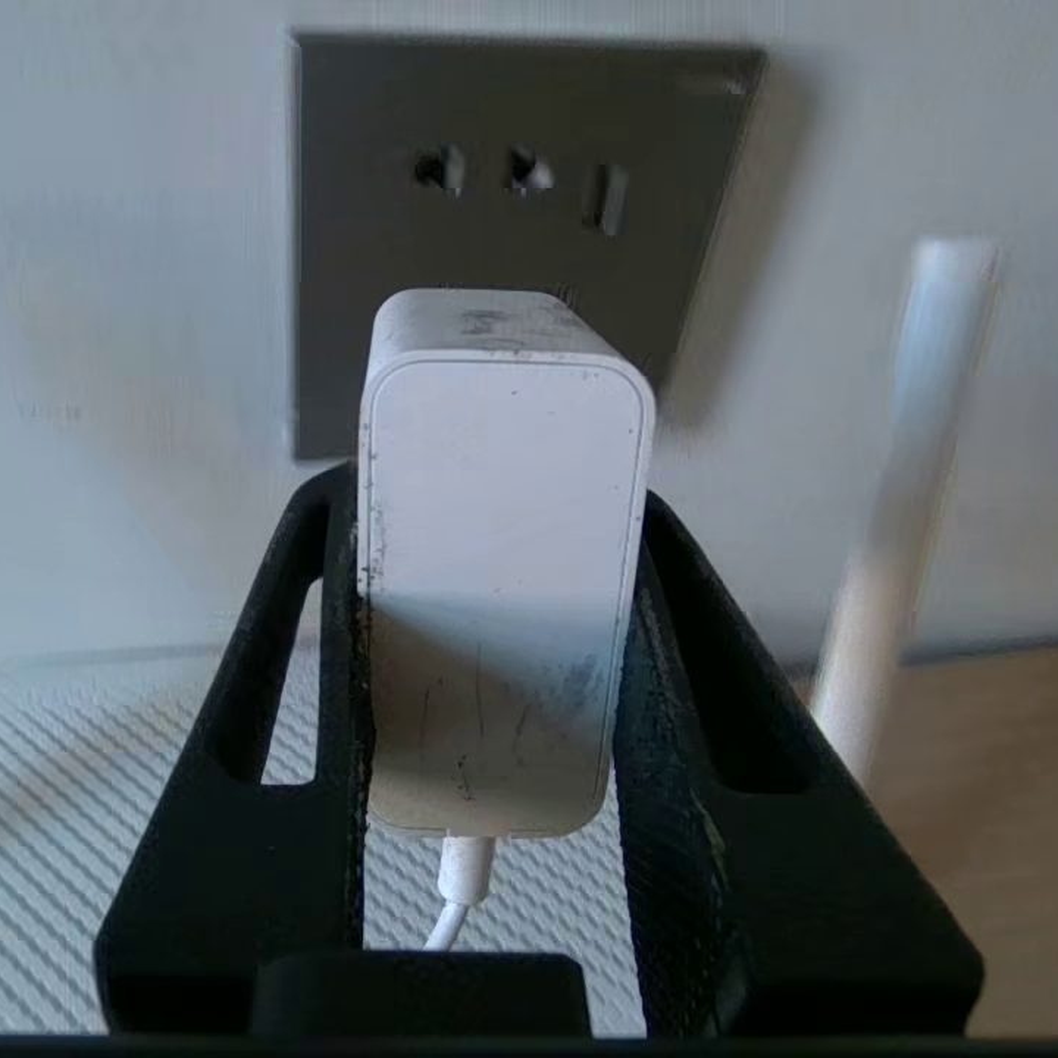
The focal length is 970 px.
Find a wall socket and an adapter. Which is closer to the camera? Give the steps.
Wall socket: at (519, 163), depth ≈ 18.3 cm
Adapter: at (504, 559), depth ≈ 9.6 cm
Compare the depths: 9.6 < 18.3
Closer to the camera: adapter
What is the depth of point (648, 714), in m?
0.092
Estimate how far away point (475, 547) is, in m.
0.095
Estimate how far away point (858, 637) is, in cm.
18.5
